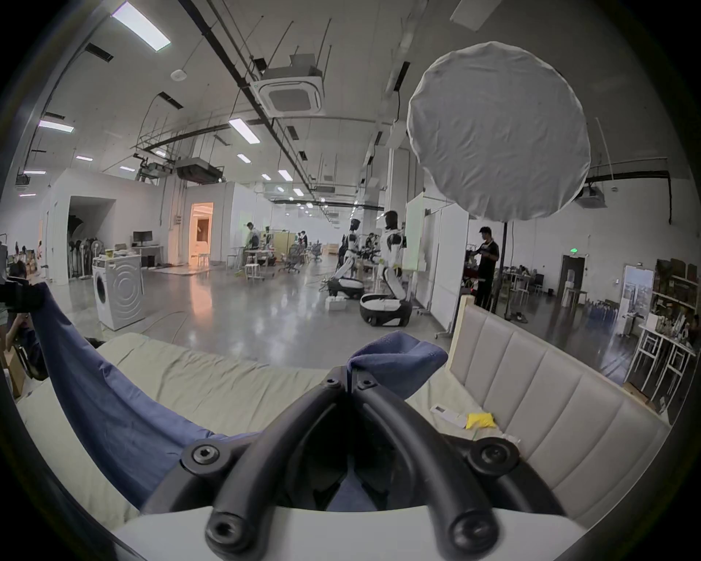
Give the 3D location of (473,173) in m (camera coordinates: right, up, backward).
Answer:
(0.552, 0.485, -0.748)

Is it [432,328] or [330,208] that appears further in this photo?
[330,208]

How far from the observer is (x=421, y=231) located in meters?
3.60

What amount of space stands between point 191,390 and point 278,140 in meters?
5.60

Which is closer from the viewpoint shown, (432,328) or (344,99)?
(432,328)

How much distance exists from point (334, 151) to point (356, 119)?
1613 millimetres

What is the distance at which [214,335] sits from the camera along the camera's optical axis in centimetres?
200.9

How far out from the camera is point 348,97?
397.9cm

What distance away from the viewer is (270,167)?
6.62 metres

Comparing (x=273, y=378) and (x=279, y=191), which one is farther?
(x=279, y=191)

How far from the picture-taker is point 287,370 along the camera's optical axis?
873mm

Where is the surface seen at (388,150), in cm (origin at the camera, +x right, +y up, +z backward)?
(122.7, 428.5, -588.2)

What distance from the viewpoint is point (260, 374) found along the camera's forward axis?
0.81 m

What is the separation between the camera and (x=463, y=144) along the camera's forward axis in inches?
26.67

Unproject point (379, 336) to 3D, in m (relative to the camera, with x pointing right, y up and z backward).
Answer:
(0.346, -0.682, -2.470)

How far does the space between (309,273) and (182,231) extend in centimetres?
516.8

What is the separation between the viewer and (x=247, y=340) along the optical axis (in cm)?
205.3

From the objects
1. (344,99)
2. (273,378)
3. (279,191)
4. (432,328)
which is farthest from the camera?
(279,191)

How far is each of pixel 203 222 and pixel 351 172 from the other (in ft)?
19.14

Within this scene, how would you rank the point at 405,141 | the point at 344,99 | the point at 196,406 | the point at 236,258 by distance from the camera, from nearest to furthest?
the point at 196,406
the point at 344,99
the point at 405,141
the point at 236,258

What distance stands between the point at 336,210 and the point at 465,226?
5.52 meters

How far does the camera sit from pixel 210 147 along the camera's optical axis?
16.328ft

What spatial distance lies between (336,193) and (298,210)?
5.046 feet
